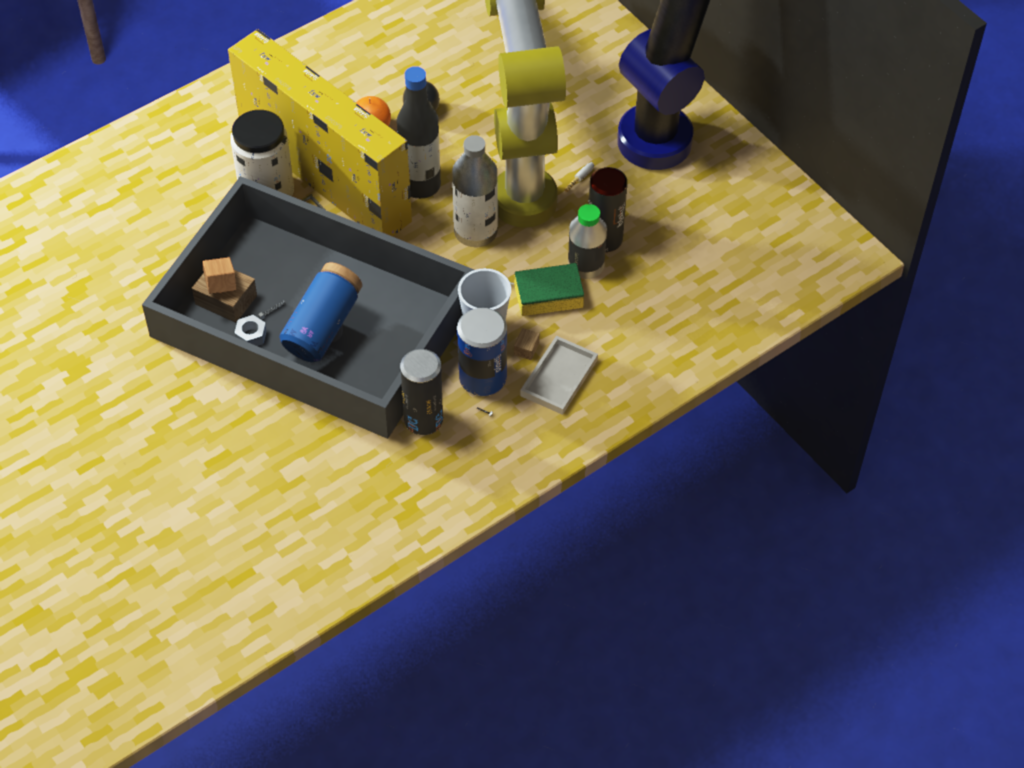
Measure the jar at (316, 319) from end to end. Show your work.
Real size: about 13.8 cm
Endpoints: (295, 355), (347, 269)
Apparent size = sqrt((347 - 295)^2 + (355 - 269)^2) = 100 px
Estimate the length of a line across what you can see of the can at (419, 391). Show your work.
Real size: about 5.1 cm
Endpoints: (402, 393), (441, 390)
Apparent size = sqrt((441 - 402)^2 + (393 - 390)^2) = 39 px
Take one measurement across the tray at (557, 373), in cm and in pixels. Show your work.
Real size: about 6.7 cm
Endpoints: (539, 362), (578, 387)
Apparent size = sqrt((578 - 539)^2 + (387 - 362)^2) = 46 px
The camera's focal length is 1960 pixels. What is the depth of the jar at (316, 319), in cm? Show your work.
Distance = focal length * real size / apparent size = 1960 * 13.8 / 100 = 270.5 cm
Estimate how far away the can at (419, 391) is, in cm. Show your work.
Distance = focal length * real size / apparent size = 1960 * 5.1 / 39 = 256.3 cm
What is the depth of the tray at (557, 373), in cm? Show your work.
Distance = focal length * real size / apparent size = 1960 * 6.7 / 46 = 285.5 cm
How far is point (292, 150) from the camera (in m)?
2.869
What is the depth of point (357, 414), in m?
2.634
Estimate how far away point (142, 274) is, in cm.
280.6
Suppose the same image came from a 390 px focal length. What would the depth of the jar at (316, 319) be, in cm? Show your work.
Distance = focal length * real size / apparent size = 390 * 13.8 / 100 = 53.8 cm
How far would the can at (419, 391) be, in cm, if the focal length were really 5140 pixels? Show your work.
Distance = focal length * real size / apparent size = 5140 * 5.1 / 39 = 672.2 cm
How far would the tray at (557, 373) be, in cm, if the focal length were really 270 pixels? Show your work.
Distance = focal length * real size / apparent size = 270 * 6.7 / 46 = 39.3 cm
